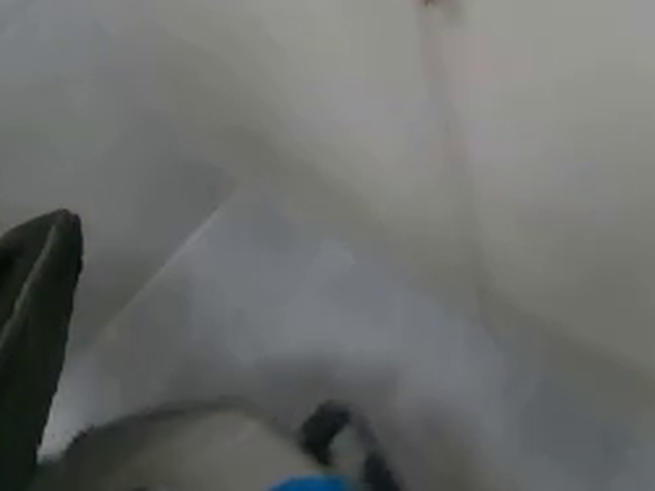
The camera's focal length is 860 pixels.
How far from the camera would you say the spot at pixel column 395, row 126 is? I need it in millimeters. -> 563
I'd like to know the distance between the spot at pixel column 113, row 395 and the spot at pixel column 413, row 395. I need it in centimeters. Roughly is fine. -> 35
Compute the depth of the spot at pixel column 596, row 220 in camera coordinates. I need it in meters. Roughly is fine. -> 0.46
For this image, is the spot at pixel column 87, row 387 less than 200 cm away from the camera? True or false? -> True
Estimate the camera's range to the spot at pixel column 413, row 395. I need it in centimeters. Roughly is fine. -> 89
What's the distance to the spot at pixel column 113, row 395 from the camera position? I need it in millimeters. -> 993
